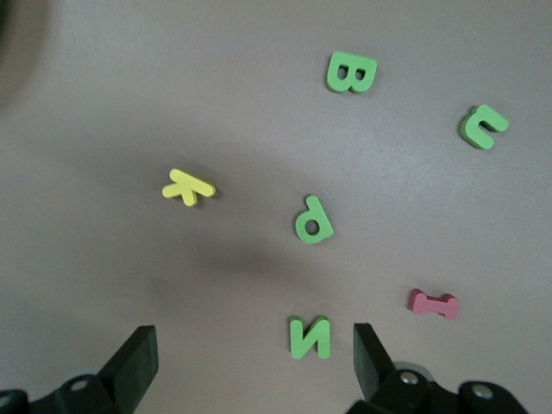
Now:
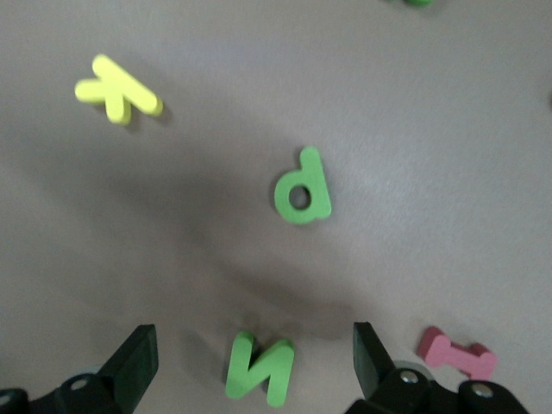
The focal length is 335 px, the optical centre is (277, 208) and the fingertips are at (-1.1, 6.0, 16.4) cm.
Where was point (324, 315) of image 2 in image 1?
[343, 296]
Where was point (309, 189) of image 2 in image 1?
[316, 221]
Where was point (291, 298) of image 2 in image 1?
[320, 289]
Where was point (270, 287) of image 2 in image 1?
[305, 285]
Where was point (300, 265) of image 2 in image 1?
[321, 268]
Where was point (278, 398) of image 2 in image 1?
[325, 353]
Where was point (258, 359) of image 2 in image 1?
[308, 331]
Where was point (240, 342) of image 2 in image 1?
[294, 323]
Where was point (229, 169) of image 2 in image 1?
[264, 218]
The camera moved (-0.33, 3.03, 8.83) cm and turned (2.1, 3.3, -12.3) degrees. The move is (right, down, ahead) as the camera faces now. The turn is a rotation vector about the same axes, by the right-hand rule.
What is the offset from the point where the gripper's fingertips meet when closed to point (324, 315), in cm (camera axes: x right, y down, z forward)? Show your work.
Match in image 1: (343, 296)
Lens distortion: small
Without the rotation = (343, 296) rotated by (-2.1, -3.3, 12.3) degrees = (302, 318)
Disparity in x = 302 - 324 = -22 px
Pixels from centre = 302 - 277 = 25 px
Depth = (focal length · move right - pixels from centre · move ahead) / disparity = (335 · (-0.33) - 25 · 8.83) / (-22) = (-110.55 - 220.75) / (-22) = -331.3 / (-22) = 15.1 cm
Right of the camera = (x - centre x) · depth / focal length = (324 - 277) · 15.1 / 335 = 2.1 cm
Down from the camera = (y - centre y) · depth / focal length = (315 - 208) · 15.1 / 335 = 4.8 cm
From the fingertips = (right, down, depth) - fingertips = (2.1, 4.8, 15.1) - (-1.1, 6.0, 16.4) = (3.2, -1.2, -1.3) cm
Would closing now pinch that exact spot? maybe
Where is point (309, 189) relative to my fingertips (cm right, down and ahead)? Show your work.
Match in image 1: (316, 221)
Lens distortion: small
Without the rotation = (316, 221) rotated by (-2.1, -3.3, 12.3) degrees = (292, 239)
Disparity in y = 239 - 189 = 50 px
Pixels from centre = 239 - 208 = 31 px
Depth = (focal length · move down - pixels from centre · move ahead) / disparity = (335 · 3.03 - 31 · 8.83) / 50 = (1015.05 - 273.73) / 50 = 741.32 / 50 = 14.8 cm
Right of the camera = (x - centre x) · depth / focal length = (309 - 277) · 14.8 / 335 = 1.4 cm
Down from the camera = (y - centre y) · depth / focal length = (189 - 208) · 14.8 / 335 = -0.8 cm
From the fingertips = (right, down, depth) - fingertips = (1.4, -0.8, 14.8) - (-1.1, 6.0, 16.4) = (2.5, -6.8, -1.6) cm
Would closing now pinch that exact spot? no
